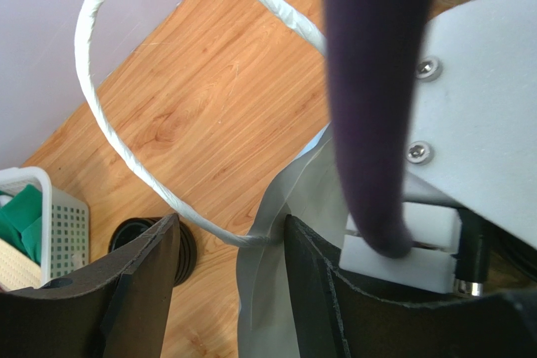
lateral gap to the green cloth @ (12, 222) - 0.26 meters to the left
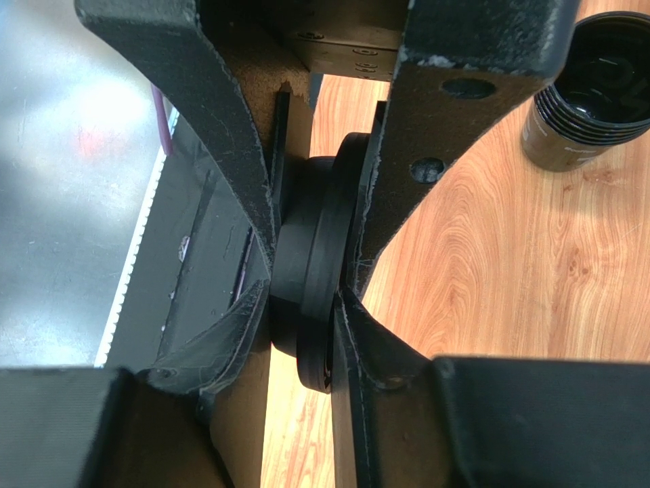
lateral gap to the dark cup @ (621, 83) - 0.26 meters to the right
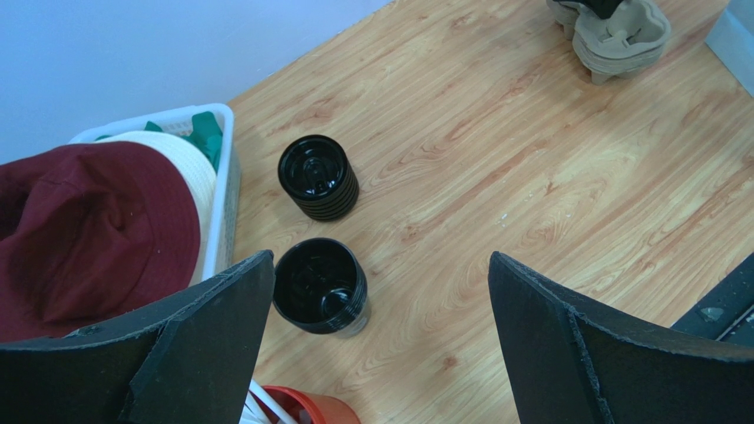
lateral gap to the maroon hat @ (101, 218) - 0.27 meters to the left
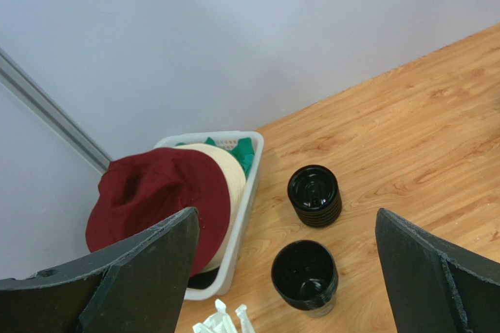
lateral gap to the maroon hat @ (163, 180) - 0.18 meters to the left
